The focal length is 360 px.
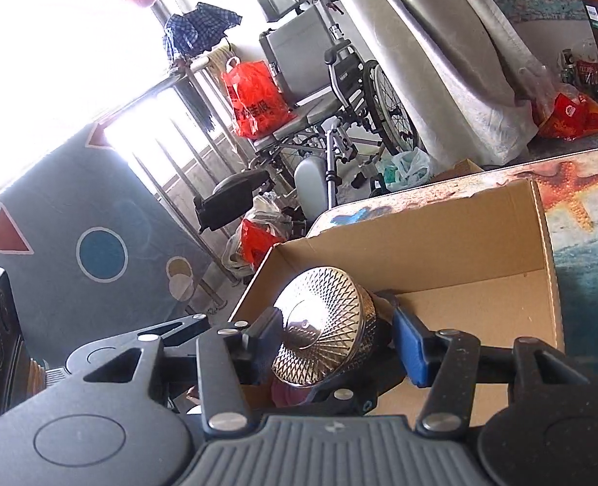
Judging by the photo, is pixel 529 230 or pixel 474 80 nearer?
pixel 529 230

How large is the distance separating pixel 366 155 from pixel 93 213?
1.162 metres

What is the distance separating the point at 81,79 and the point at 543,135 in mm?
2181

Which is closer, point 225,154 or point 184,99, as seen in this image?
point 184,99

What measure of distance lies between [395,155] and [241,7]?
4.213 ft

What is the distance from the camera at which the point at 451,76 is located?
1044 millimetres

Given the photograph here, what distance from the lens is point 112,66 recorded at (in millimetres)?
1641

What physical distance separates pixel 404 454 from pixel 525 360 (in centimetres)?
4.2

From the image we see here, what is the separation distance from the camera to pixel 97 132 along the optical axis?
1.342m

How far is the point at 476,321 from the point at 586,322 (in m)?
0.115

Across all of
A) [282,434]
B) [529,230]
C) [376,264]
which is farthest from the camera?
[376,264]

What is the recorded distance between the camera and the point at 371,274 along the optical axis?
42.0 centimetres

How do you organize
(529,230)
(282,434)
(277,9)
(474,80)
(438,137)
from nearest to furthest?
(282,434), (529,230), (474,80), (438,137), (277,9)

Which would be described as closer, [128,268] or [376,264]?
[376,264]

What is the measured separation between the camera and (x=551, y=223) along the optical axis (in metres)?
0.359

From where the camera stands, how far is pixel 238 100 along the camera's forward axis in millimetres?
1413

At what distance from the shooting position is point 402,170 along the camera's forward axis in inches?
54.78

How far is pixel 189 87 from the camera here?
1792 millimetres

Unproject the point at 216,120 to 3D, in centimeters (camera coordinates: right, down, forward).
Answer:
(-46.3, -66.9, 189.2)

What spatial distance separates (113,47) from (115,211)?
103.7 cm

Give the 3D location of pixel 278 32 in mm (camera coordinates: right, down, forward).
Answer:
(-129, -1081, 1651)

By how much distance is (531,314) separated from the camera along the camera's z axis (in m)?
0.294

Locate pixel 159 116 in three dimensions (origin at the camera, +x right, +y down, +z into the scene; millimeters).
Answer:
(-717, -627, 1673)
